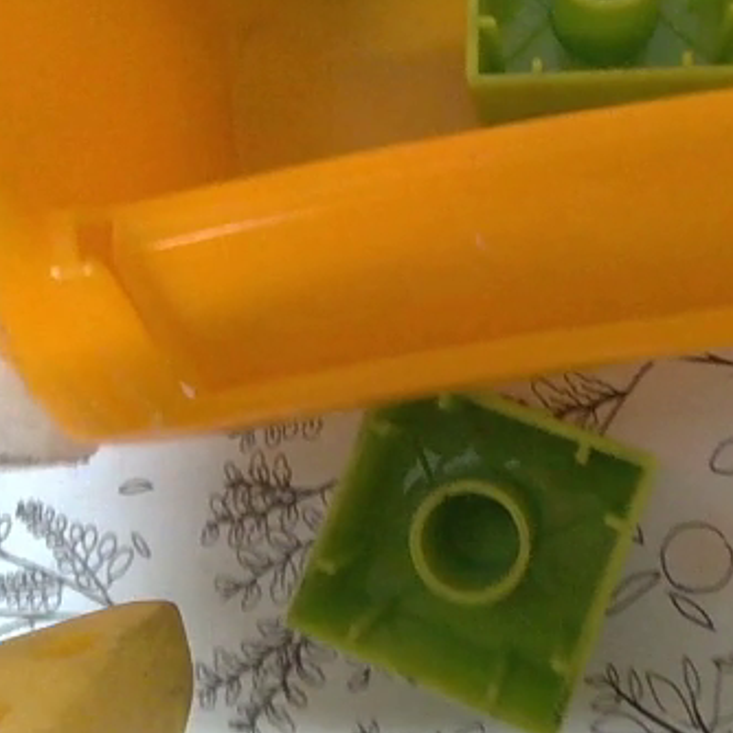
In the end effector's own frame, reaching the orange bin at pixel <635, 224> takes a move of 1.3 cm right, 4.8 cm up and 0.2 cm back.
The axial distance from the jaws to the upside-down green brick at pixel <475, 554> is 0.9 cm.
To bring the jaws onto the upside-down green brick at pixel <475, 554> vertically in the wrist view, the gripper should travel 0.4 cm up.
